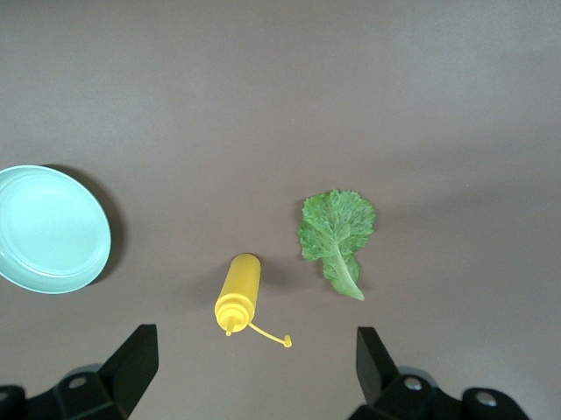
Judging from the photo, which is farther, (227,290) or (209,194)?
(209,194)

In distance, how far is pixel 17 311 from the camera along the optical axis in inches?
21.83

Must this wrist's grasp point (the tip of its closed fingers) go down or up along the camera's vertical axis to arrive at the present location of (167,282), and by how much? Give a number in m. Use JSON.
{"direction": "down", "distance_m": 0.054}

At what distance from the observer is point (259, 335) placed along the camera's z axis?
0.57 meters

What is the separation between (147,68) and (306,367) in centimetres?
53.3

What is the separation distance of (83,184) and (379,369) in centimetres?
51.3

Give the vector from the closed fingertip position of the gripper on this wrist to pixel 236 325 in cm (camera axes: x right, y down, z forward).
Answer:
(-4.2, 7.1, 22.1)

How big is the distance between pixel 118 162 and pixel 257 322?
0.33 meters

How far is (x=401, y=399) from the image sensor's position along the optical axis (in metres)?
0.10

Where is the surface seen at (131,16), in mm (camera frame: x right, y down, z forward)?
(-198, -257, 440)

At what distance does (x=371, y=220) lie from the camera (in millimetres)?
505

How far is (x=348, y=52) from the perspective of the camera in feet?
1.49

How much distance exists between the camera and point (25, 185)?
0.49 meters

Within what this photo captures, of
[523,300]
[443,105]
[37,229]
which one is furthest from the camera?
[523,300]

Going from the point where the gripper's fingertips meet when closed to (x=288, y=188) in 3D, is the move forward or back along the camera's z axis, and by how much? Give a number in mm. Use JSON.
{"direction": "forward", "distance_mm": 338}

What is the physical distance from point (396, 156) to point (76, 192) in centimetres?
46.8

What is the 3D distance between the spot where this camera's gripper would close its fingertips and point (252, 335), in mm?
433

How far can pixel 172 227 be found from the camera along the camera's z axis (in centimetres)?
51.7

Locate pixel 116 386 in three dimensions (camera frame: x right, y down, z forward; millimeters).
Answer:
(-56, 60, 114)

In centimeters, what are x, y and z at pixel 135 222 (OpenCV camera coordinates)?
(-22.4, 1.7, 51.5)

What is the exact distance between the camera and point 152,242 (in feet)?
1.72

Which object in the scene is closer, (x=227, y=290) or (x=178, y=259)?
(x=227, y=290)

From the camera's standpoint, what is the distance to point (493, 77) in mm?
461

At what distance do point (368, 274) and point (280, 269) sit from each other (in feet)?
0.46

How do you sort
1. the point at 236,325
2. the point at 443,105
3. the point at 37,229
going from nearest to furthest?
the point at 236,325
the point at 443,105
the point at 37,229

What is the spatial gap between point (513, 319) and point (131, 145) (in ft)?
2.18

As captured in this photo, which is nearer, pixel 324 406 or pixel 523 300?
pixel 523 300
